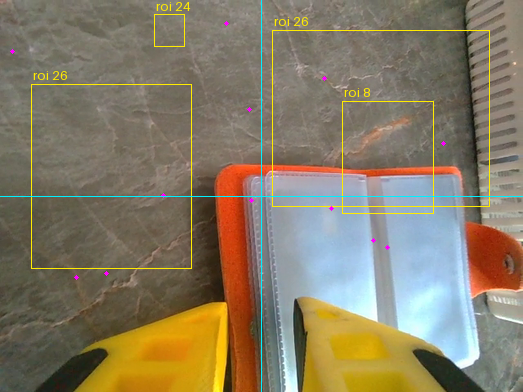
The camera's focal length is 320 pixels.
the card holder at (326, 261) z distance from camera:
114 mm
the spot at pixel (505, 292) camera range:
215 mm
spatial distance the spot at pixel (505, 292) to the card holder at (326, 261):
179 mm
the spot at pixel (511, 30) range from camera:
223 mm
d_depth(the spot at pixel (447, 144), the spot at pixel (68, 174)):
134 mm
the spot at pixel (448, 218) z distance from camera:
157 mm
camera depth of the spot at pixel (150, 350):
72 mm
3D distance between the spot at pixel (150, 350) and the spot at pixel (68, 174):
50 mm
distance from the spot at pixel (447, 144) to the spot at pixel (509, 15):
104 mm
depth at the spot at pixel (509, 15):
225 mm
